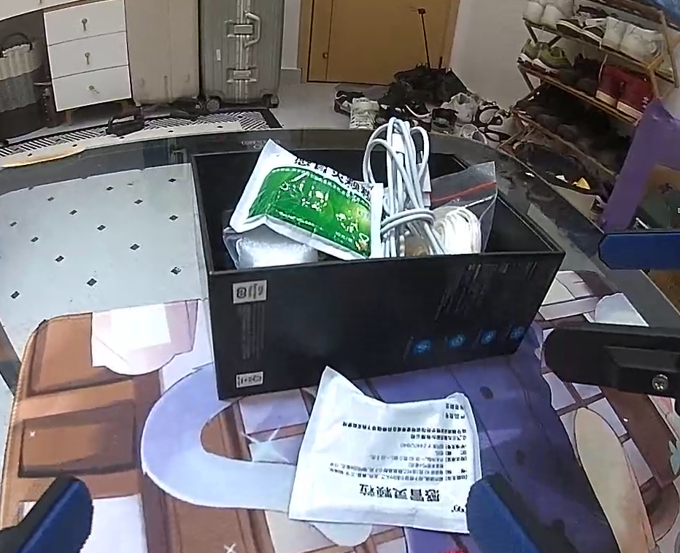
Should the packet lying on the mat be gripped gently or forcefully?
Gently

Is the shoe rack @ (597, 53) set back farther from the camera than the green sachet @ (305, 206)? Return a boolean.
True

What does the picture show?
An open black box holding a green and white packet and coiled white cables sits on a table, with another packet in front and shoes and a suitcase in the background.

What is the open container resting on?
A colourful illustrated mat on a table

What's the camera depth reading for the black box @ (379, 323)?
Maybe 196 mm.

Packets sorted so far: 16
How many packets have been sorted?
16 packets have been sorted so far.

